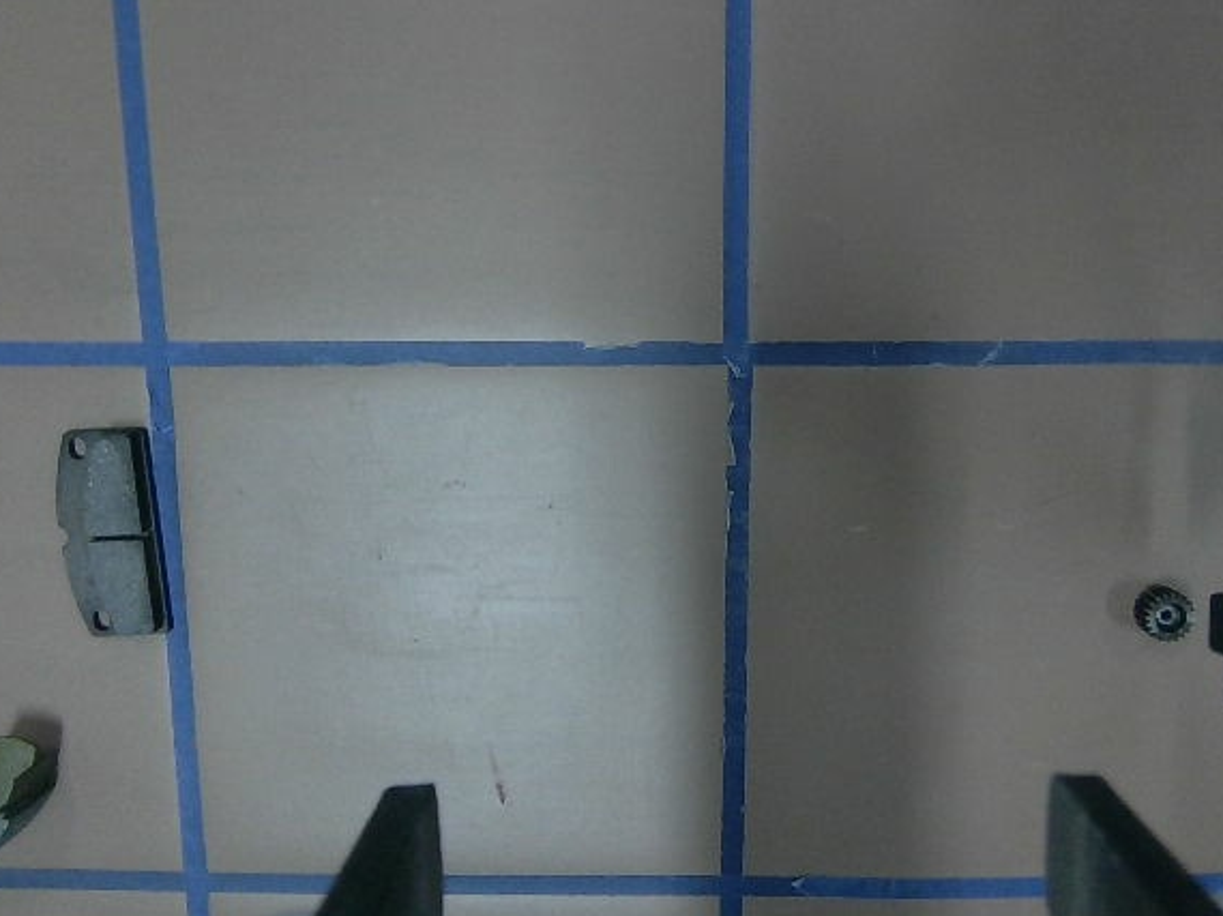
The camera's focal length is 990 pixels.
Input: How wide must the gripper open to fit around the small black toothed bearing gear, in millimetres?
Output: 24
